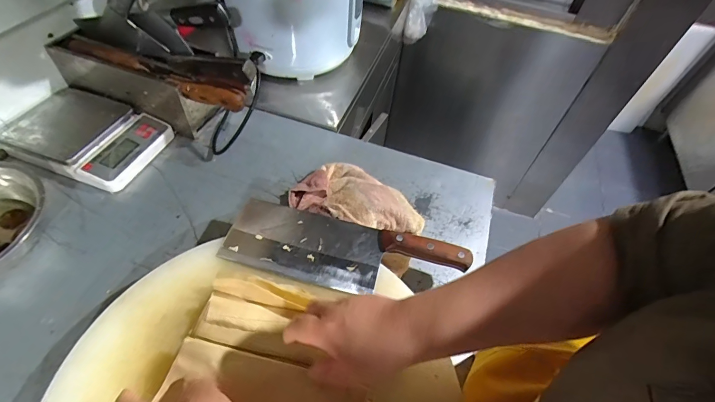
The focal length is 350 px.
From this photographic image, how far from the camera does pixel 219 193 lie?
579 mm

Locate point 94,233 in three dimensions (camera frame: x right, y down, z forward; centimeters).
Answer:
(-38.2, 4.7, 51.6)

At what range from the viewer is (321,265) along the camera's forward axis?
459mm

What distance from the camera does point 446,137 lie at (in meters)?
1.718

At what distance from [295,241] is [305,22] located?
43.7 centimetres

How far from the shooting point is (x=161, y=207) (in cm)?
55.3

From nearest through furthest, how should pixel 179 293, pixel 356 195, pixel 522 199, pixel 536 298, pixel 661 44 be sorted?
pixel 536 298, pixel 179 293, pixel 356 195, pixel 661 44, pixel 522 199

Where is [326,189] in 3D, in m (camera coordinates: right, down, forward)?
(-0.050, -0.018, 0.574)

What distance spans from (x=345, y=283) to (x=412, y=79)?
1.263 meters

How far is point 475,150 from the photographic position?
5.634 feet

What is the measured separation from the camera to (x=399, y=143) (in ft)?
6.135

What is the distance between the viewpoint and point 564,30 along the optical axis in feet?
3.292

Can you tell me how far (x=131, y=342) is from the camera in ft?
1.263

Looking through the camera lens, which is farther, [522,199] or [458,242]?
[522,199]

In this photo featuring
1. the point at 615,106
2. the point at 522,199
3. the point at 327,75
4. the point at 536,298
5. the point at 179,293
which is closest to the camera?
the point at 536,298

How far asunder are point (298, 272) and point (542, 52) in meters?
1.106

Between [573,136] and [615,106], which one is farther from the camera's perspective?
[573,136]

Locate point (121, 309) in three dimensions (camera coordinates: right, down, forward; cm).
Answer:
(-26.9, 12.3, 40.4)

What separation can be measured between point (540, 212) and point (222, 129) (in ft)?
4.767

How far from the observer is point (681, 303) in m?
0.209

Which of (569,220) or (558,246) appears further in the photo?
(569,220)

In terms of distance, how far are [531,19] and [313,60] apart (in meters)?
0.683

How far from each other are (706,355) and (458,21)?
117.4 cm
